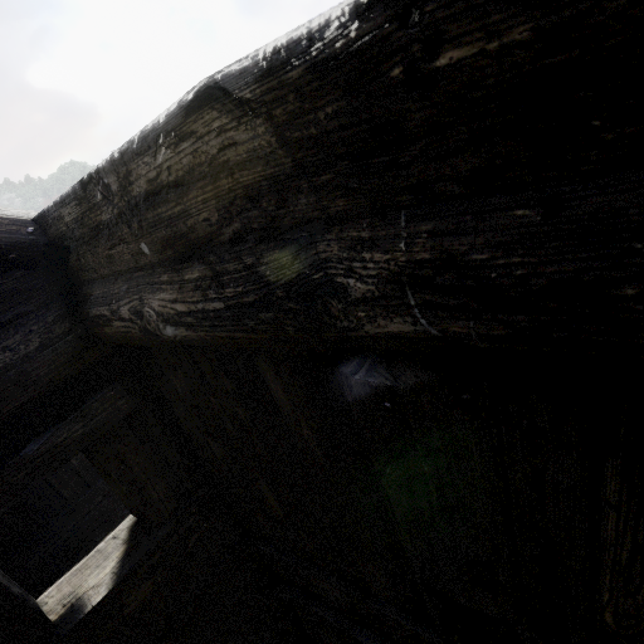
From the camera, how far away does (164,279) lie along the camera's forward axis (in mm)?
1506

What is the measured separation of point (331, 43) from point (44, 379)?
2220 millimetres

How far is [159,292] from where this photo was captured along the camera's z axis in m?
1.53

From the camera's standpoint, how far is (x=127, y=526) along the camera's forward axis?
306cm

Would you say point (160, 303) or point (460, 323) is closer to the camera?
point (460, 323)

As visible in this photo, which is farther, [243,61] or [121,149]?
[121,149]

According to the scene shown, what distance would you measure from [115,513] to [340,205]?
536 cm

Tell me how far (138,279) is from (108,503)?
14.1ft

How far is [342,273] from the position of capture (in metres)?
0.98

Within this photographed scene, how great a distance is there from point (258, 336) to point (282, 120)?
665 mm

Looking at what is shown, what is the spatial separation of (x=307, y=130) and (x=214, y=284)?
0.61 metres

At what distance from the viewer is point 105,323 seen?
2.04m

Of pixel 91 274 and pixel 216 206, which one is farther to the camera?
pixel 91 274

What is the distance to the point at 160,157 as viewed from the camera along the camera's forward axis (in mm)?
1146

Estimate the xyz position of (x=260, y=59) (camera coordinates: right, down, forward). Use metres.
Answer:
(-0.13, -0.55, 0.83)

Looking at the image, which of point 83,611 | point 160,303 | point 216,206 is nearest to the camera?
point 216,206

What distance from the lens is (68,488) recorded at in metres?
4.53

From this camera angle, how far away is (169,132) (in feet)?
3.52

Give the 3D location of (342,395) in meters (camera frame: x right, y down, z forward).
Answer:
(0.08, 0.28, 1.54)

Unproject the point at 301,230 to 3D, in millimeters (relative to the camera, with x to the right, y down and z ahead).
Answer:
(-54, -236, 1035)

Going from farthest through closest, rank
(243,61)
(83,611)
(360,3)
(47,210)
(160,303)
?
(83,611), (47,210), (160,303), (243,61), (360,3)

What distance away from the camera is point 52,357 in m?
2.15

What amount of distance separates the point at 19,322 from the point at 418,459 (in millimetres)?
2078
